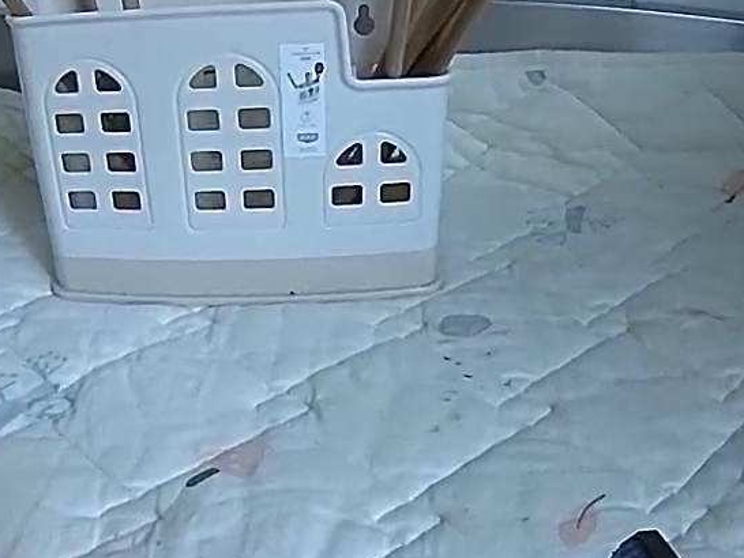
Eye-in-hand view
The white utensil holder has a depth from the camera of 365 mm.
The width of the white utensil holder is 187 mm.
